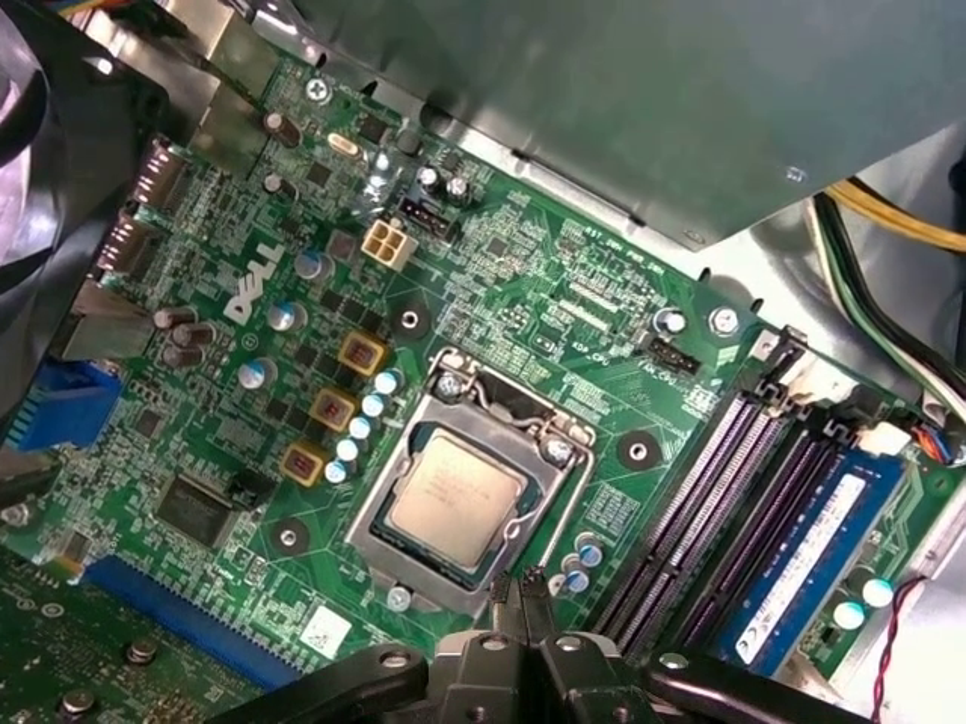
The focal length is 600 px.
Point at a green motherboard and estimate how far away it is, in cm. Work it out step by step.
Pixel: (515, 285)
Endpoints: (105, 276), (624, 563)
Size in pixels = sqrt((624 - 105)^2 + (563 - 276)^2) = 593 px
Actual size ≈ 17.6 cm
Distance from the camera = focal length * actual size / size in pixels = 600 * 17.6 / 593 = 17.8 cm
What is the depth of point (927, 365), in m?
0.160
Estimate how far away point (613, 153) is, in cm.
13.7
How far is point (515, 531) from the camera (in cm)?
16.9
